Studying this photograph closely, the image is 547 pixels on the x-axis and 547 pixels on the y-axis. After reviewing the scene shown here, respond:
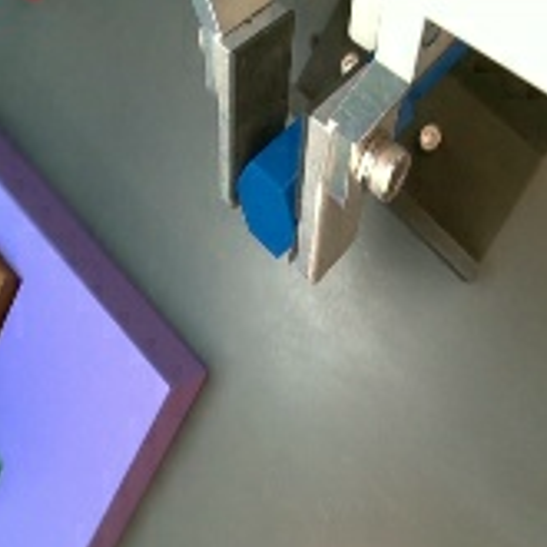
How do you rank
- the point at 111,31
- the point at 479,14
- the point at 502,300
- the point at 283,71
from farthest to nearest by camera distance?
the point at 111,31
the point at 502,300
the point at 283,71
the point at 479,14

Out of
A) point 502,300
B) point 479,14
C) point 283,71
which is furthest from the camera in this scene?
point 502,300

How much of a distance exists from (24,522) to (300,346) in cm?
17.5

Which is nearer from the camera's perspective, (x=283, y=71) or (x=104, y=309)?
(x=283, y=71)

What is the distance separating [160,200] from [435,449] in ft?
0.633

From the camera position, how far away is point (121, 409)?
26.8 cm

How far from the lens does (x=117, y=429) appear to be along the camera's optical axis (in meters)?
0.268

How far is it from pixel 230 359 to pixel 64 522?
0.379 feet

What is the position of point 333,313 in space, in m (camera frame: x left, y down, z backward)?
(-0.033, 0.017, -0.291)

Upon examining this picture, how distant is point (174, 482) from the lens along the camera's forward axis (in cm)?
31.7

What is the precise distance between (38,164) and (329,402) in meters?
0.227

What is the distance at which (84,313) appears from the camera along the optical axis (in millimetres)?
274

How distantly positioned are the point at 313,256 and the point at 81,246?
0.209 m

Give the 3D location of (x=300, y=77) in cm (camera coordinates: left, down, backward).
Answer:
(-1.4, -8.0, -29.1)

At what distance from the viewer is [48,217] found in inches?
11.98

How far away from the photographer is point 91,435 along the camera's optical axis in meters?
0.273

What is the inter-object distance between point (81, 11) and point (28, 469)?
21.8cm

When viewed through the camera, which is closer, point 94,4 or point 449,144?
point 449,144

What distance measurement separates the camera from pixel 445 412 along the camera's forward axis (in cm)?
27.4

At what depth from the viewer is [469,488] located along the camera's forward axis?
270 millimetres

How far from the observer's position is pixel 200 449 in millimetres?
312

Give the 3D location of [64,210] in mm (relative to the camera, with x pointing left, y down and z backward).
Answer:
(134, -30, -328)
